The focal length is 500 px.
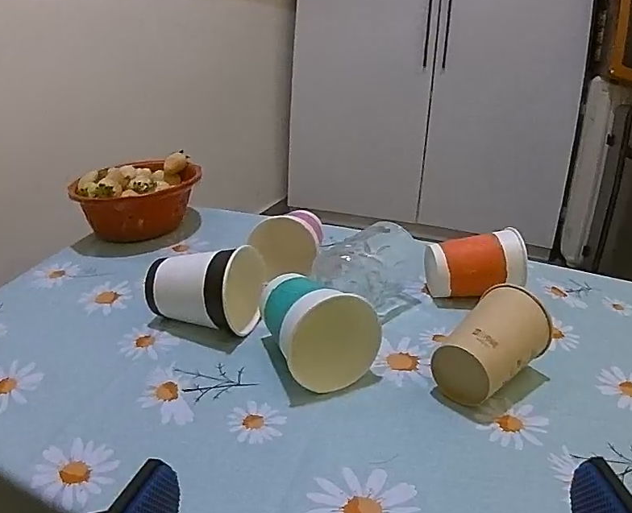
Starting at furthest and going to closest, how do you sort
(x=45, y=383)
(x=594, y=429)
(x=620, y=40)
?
1. (x=620, y=40)
2. (x=45, y=383)
3. (x=594, y=429)

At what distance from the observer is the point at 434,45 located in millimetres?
1547

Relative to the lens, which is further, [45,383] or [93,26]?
[93,26]

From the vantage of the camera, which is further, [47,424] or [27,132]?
[27,132]

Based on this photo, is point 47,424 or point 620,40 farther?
point 620,40

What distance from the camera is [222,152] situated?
1.49m

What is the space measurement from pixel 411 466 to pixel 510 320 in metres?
0.13

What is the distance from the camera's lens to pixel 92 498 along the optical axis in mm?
253

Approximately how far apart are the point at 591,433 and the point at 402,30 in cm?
155.8

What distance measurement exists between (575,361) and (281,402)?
0.26 meters

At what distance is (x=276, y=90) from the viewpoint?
5.692 feet

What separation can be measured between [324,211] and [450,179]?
501 mm

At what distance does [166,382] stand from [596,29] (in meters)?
1.67

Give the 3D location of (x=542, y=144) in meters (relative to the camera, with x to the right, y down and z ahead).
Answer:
(0.757, -0.406, 1.542)

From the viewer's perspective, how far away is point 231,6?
1333 millimetres

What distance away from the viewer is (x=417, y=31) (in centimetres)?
155.0

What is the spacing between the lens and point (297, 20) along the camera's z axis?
1673 millimetres

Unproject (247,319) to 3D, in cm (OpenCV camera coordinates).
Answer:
(-6.0, 5.3, 42.3)

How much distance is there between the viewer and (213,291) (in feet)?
1.29

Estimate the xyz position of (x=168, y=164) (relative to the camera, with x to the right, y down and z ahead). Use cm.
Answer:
(-20.9, -13.3, 67.0)

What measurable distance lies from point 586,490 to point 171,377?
13.08 inches

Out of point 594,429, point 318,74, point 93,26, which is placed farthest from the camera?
point 318,74

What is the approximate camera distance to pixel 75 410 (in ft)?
1.07
